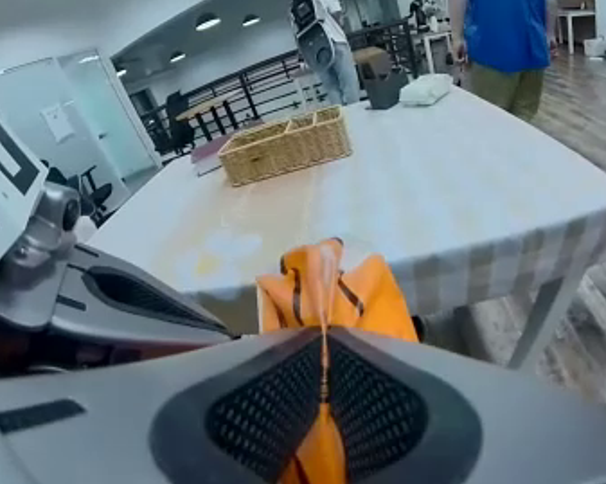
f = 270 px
From where the picture was taken, the spot at pixel x=270, y=6 is about 351.9 centimetres away.
The depth of the spot at pixel x=511, y=301 is 83.0 centimetres.
The distance of the spot at pixel x=213, y=60 from the spot at pixel x=373, y=443 is about 554.5 centimetres.
The spot at pixel x=455, y=96 is at a depth of 64.5 centimetres.
The segment joining the spot at pixel x=455, y=96 and the spot at pixel x=585, y=240 has a length of 59.7 centimetres.
